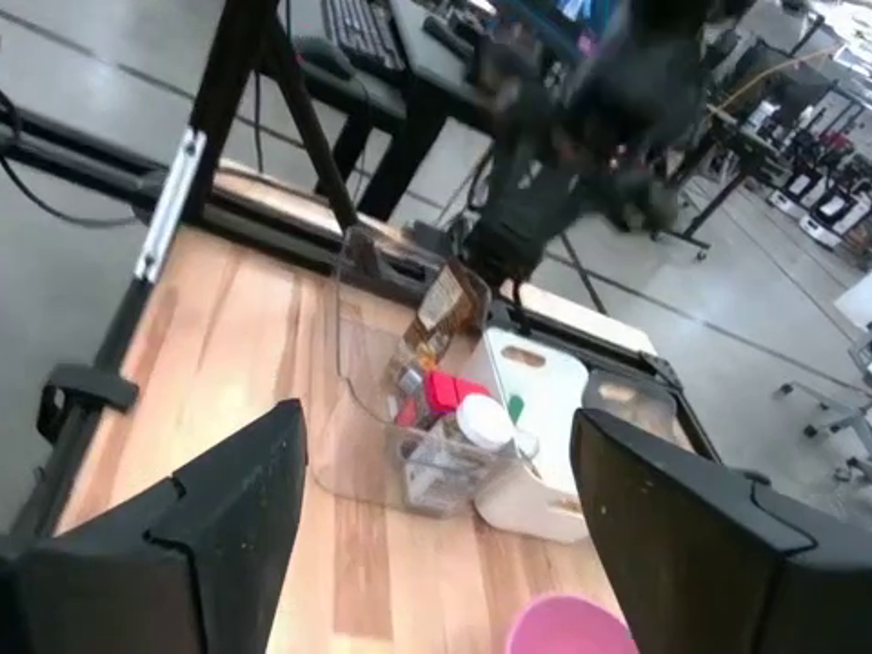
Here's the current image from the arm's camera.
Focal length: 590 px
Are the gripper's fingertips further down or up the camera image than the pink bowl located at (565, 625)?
Up
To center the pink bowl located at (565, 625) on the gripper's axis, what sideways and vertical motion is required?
Right 11.6 centimeters, then down 28.8 centimeters
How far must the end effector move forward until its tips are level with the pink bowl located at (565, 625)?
22.3 centimeters
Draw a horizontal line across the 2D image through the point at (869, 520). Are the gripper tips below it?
No
